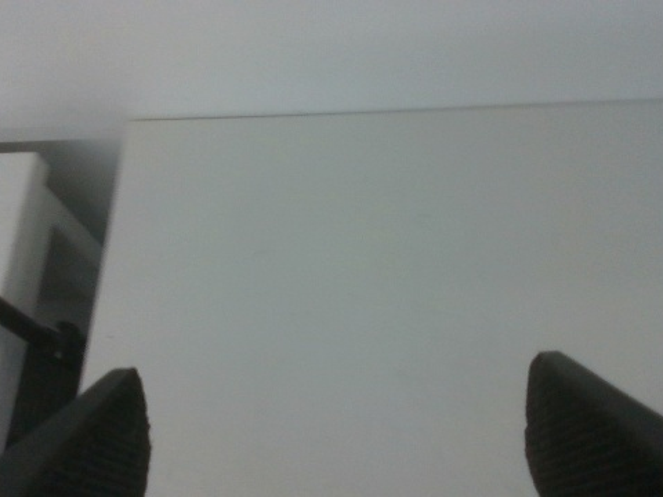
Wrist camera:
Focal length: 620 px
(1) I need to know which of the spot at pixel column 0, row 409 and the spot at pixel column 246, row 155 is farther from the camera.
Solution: the spot at pixel column 246, row 155
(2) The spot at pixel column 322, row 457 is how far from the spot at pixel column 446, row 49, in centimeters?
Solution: 35.0cm
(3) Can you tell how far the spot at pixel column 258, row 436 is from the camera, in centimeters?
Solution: 48.0cm
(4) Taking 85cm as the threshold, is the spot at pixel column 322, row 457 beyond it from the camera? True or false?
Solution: false
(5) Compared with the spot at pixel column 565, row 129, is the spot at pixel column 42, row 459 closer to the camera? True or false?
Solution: true
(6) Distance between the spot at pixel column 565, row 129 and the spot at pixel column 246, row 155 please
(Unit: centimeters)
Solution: 30.0cm
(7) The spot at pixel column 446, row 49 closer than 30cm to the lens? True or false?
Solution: false
